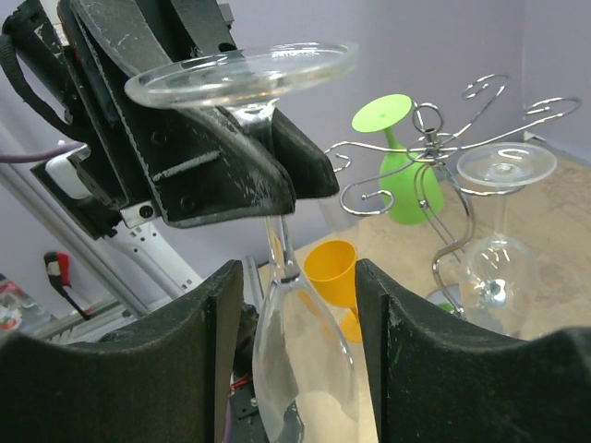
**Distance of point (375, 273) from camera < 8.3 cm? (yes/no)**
no

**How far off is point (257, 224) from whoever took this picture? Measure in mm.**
854 mm

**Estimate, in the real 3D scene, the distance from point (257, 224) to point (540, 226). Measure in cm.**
57.4 cm

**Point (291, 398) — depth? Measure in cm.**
16.7 cm

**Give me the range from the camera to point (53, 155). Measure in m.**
0.421 m

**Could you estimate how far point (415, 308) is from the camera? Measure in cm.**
9.1 cm

